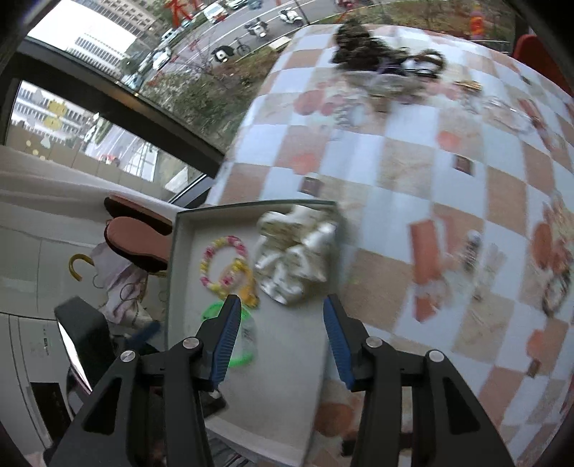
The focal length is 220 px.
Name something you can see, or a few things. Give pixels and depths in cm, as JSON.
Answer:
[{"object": "checkered tablecloth", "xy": [413, 172], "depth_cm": 19.0}, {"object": "scrunchie", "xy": [298, 259], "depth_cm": 18.1}, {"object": "tray", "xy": [283, 359], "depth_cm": 21.1}]

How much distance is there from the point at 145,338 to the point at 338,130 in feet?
1.121

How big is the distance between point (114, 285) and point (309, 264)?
604 millimetres

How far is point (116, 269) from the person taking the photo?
0.517 metres

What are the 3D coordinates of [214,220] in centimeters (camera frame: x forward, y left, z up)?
(27.1, 8.5, 3.1)

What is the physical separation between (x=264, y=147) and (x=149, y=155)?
3.017 metres

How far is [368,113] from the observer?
0.222 metres

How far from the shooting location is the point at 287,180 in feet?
0.822

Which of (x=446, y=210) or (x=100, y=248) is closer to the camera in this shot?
(x=446, y=210)

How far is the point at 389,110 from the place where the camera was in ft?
0.689

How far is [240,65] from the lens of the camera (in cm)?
148.4

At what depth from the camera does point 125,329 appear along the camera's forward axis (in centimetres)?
57.3

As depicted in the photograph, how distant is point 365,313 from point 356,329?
0.119m

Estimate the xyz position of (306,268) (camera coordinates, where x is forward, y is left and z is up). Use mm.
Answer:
(179, -21, -19)

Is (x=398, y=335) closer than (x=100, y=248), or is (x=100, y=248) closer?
(x=398, y=335)

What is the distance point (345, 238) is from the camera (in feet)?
0.697

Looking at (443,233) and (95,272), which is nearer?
(443,233)

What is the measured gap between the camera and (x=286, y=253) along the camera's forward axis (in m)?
0.190
